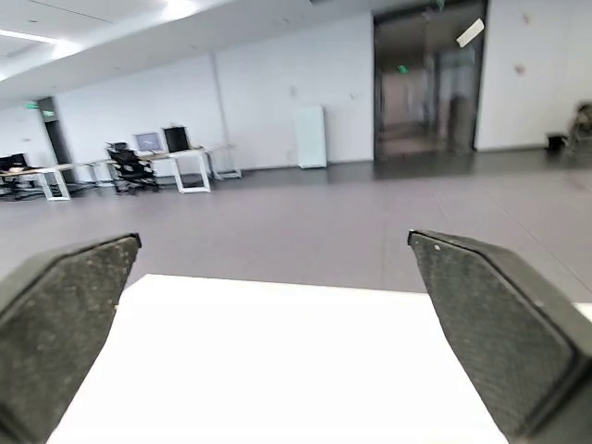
the point at [231, 387] minus the point at [99, 255] depth: 0.259m
farther from camera (the point at [272, 364] vs the point at [76, 262]): the point at [272, 364]
sensor-to-point at [97, 334] distance: 0.074m
nearest pick (the point at [512, 257], the point at [312, 369]): the point at [512, 257]
